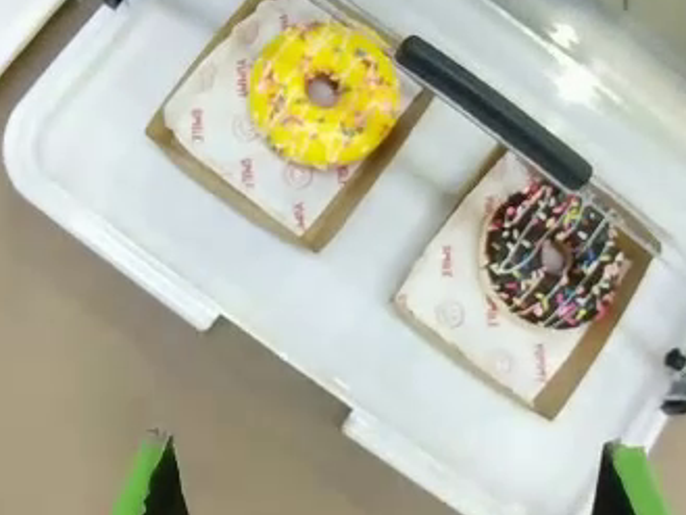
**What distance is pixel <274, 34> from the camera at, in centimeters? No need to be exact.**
47 centimeters

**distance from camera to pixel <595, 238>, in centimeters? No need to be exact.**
46 centimeters

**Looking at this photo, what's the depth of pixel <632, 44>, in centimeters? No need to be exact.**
34 centimeters

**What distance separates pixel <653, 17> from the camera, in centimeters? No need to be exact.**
150 centimeters

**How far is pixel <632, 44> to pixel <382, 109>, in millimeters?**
164 millimeters

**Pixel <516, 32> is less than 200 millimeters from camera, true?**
No

